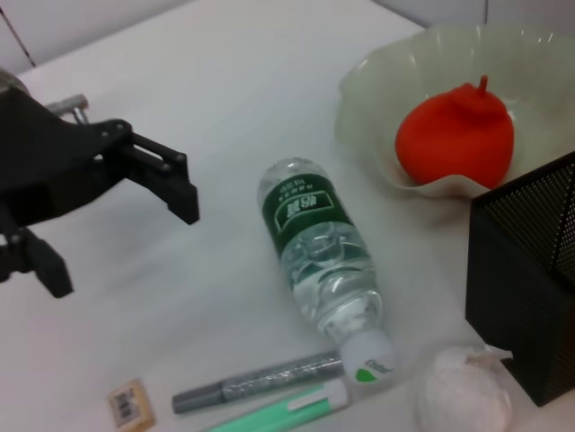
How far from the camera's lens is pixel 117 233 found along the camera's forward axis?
0.483 meters

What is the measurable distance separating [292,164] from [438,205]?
0.402 ft

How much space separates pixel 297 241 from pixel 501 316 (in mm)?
131

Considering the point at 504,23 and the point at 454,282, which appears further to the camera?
the point at 504,23

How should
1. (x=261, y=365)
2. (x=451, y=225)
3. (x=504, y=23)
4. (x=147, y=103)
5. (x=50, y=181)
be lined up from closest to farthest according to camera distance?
(x=50, y=181), (x=261, y=365), (x=451, y=225), (x=504, y=23), (x=147, y=103)

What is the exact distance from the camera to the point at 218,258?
43.9 cm

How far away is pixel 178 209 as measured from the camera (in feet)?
1.153

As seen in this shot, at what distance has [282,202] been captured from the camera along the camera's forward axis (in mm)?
385

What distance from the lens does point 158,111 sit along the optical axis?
60.7 cm

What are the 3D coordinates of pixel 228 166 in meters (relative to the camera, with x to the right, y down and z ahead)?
(-0.062, -0.048, 0.518)

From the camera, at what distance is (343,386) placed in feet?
1.090

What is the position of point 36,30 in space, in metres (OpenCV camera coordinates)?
(-0.345, -0.251, 0.738)

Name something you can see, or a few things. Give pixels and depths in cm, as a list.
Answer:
- bottle [323,256]: 34.6 cm

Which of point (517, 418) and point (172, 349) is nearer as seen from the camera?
point (517, 418)

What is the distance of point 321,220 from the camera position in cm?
36.4

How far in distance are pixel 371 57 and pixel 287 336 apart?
0.265 meters

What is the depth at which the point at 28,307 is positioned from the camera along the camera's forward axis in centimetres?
44.1

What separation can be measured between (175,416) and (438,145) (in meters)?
0.262
